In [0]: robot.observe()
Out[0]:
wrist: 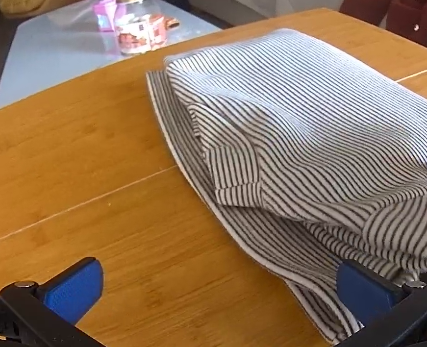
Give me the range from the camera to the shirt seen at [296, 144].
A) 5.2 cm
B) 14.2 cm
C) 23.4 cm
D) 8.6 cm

C

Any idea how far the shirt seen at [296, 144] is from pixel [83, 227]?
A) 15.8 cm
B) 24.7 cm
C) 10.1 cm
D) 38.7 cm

A

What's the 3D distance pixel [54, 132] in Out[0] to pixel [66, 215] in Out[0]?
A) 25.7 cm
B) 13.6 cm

B

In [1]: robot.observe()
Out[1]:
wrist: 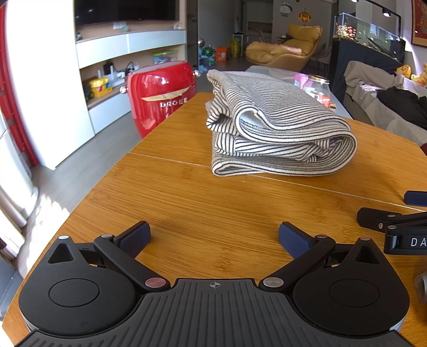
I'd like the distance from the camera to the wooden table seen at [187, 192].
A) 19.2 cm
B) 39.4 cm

A

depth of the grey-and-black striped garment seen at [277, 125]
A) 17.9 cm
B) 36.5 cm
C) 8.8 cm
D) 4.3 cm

A

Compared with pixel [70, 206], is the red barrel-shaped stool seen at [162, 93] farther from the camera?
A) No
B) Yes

A

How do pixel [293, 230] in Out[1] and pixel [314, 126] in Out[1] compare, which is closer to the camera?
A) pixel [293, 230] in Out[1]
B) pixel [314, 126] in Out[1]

A

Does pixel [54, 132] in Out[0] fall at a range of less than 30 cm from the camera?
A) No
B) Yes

A

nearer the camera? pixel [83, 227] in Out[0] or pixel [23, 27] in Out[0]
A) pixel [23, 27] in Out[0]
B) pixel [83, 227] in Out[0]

B

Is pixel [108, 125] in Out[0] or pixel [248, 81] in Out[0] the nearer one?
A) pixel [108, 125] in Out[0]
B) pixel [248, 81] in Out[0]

B

